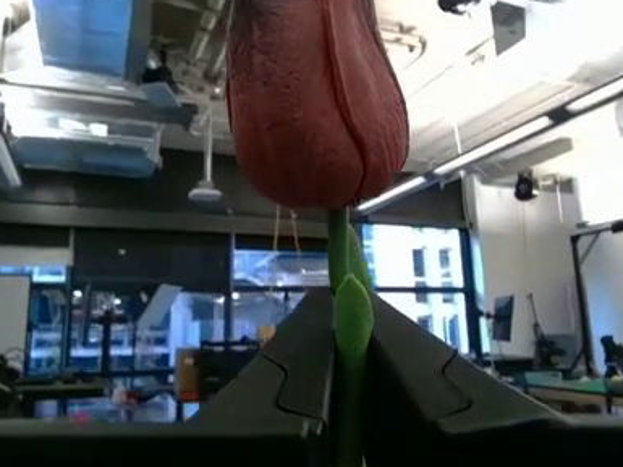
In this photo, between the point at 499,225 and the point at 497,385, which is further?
the point at 499,225

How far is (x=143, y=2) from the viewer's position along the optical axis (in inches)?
86.86

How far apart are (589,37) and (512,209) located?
295.8 cm

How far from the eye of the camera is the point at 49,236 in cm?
432.3

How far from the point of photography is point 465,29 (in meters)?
3.23

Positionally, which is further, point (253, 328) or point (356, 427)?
point (253, 328)

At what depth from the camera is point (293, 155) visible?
9.6cm

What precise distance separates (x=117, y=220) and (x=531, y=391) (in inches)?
134.63

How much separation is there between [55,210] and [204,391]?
2.04 meters

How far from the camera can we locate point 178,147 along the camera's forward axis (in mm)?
4687

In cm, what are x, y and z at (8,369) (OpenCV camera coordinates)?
(-119.8, 53.8, 203.0)

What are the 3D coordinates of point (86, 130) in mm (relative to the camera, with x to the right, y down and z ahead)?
(-1632, -751, 3712)

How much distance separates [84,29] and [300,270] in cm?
300.2

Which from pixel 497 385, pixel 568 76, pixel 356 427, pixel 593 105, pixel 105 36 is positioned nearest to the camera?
pixel 497 385

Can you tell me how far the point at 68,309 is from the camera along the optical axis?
161.96 inches

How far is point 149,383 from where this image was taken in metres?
3.84

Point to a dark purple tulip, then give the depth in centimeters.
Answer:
(316, 84), 9.6 centimeters

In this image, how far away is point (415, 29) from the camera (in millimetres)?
3212
